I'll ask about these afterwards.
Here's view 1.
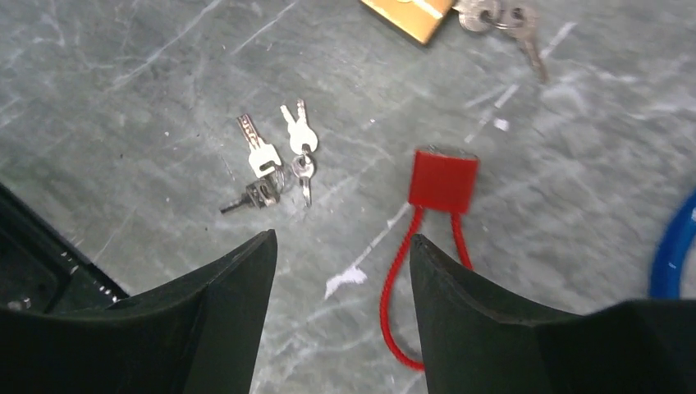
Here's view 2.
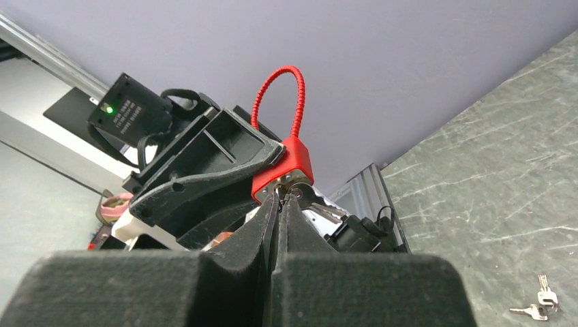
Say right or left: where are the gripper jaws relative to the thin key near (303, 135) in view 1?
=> right
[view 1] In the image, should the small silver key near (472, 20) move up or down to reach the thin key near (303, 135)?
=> down
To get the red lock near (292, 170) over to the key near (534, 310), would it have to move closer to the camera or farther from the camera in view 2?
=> farther
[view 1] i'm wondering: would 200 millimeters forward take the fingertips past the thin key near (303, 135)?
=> yes
